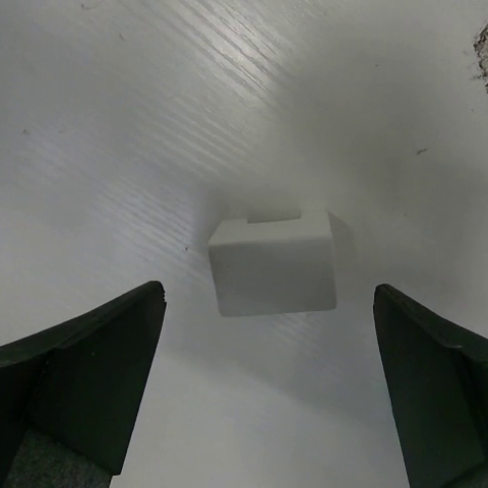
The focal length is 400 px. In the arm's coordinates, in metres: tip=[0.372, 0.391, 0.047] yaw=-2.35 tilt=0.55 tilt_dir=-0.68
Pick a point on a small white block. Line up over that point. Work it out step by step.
Small white block: at (271, 266)
Spot straight below the gripper: (266, 292)
Error right in the picture ≈ 0.002 m
Error up in the picture ≈ 0.011 m
Picture right, in the arm's axes = (cos(yaw), sin(yaw)) = (cos(-2.35), sin(-2.35)) = (-0.703, -0.711)
Picture up, in the arm's axes = (-sin(yaw), cos(yaw)) = (0.711, -0.703)
Move = error right × picture right + error up × picture up = 0.002 × (-0.703, -0.711) + 0.011 × (0.711, -0.703) = (0.006, -0.009) m
Target = tip + move = (0.372, 0.391) + (0.006, -0.009) = (0.378, 0.382) m
Length of the move = √(0.006² + (-0.009)²) = 0.011 m
Already lined up (within 0.02 m)? 0.011 < 0.02, so yes
